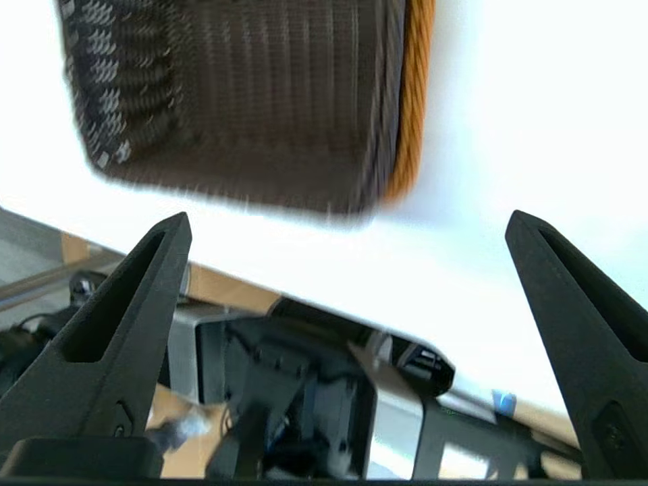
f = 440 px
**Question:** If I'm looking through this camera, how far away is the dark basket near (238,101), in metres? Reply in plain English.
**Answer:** The distance from the camera to the dark basket near (238,101) comes out to 0.475 m.

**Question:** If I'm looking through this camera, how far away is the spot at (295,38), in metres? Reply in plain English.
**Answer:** The distance from the camera to the spot at (295,38) comes out to 0.431 m.

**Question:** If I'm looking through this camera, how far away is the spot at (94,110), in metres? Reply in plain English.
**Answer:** The distance from the camera to the spot at (94,110) comes out to 0.420 m.

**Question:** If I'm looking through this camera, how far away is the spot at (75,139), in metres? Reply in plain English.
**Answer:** The distance from the camera to the spot at (75,139) comes out to 0.637 m.

